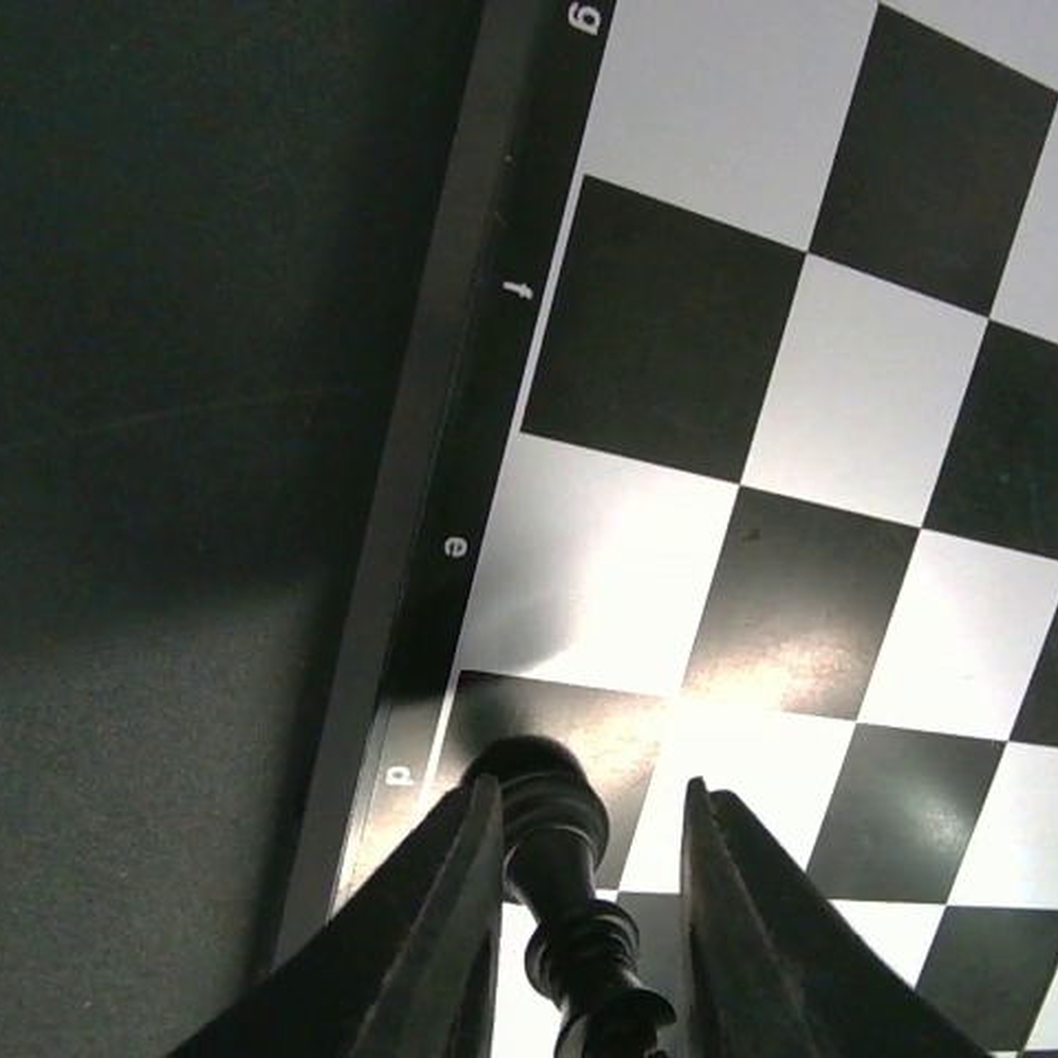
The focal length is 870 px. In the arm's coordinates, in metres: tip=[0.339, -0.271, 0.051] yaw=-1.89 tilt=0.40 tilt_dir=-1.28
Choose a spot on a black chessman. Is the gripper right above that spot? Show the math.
Black chessman: pixel (583, 946)
Spot straight below the gripper: (547, 755)
Gap right in the picture ≈ -0.004 m
Gap up in the picture ≈ -0.009 m
Picture right, in the arm's axes = (cos(yaw), sin(yaw)) = (cos(-1.89), sin(-1.89)) = (-0.314, -0.949)
Picture up, in the arm's axes = (-sin(yaw), cos(yaw)) = (0.949, -0.314)
Move = gap right × picture right + gap up × picture up = -0.004 × (-0.314, -0.949) + (-0.009) × (0.949, -0.314) = (-0.007, 0.007) m
New position = tip + move = (0.339, -0.271) + (-0.007, 0.007) = (0.332, -0.264) m
Distance to move = √((-0.007)² + 0.007²) = 0.010 m
Lined up (within 0.02 m)? 0.010 < 0.02, so yes
